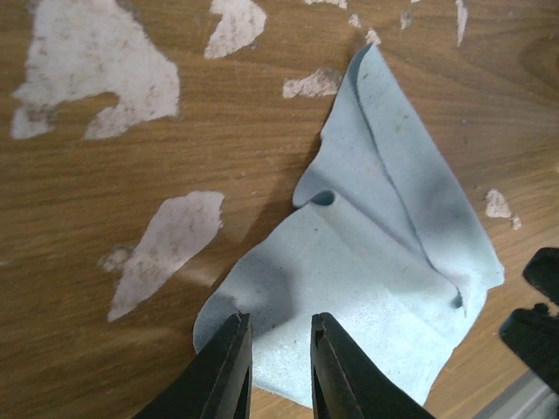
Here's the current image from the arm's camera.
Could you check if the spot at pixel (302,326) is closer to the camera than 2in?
No.
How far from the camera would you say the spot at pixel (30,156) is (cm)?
6.3cm.
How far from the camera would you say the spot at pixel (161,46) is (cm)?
7.0cm.
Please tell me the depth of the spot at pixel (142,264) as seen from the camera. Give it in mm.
78mm.
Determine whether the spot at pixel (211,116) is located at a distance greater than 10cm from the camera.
No.
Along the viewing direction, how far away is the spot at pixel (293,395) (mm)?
112mm.
